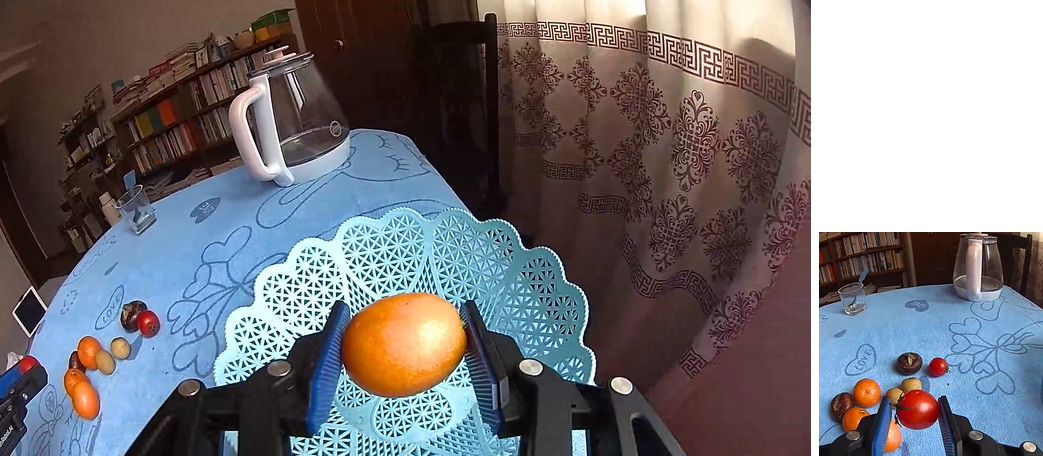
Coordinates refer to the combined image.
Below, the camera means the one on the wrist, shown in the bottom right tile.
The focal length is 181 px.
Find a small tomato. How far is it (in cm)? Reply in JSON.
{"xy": [937, 367], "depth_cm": 26.6}
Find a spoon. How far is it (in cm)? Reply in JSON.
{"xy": [863, 276], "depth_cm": 42.5}
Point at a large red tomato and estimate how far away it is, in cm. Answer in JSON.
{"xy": [917, 409], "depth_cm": 10.7}
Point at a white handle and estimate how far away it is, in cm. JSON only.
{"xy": [978, 268], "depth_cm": 40.4}
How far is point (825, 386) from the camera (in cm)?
28.1
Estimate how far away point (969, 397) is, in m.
0.238
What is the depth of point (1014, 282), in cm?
113.7
